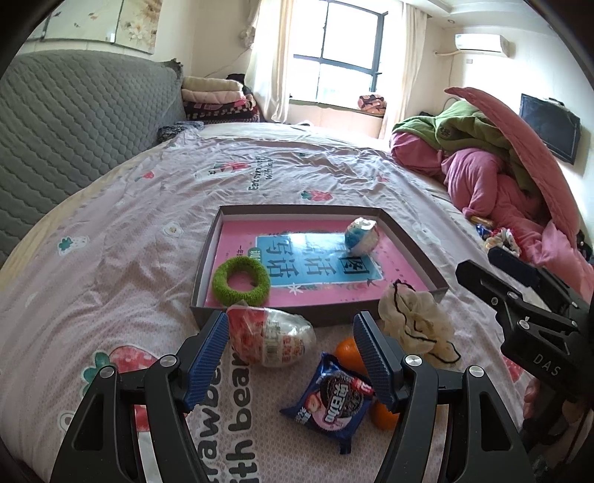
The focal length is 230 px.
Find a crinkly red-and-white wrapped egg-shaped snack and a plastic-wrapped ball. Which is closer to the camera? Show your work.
Crinkly red-and-white wrapped egg-shaped snack: pixel (271, 340), depth ~ 16.7 cm
Plastic-wrapped ball: pixel (361, 236), depth ~ 30.1 cm
Comparison: 16.7 < 30.1
Answer: crinkly red-and-white wrapped egg-shaped snack
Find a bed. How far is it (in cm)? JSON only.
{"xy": [111, 260], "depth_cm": 26.2}
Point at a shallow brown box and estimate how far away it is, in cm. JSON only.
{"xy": [207, 256], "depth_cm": 28.1}
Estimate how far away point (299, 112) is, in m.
2.46
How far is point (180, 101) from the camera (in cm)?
130.6
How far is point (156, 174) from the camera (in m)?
0.53
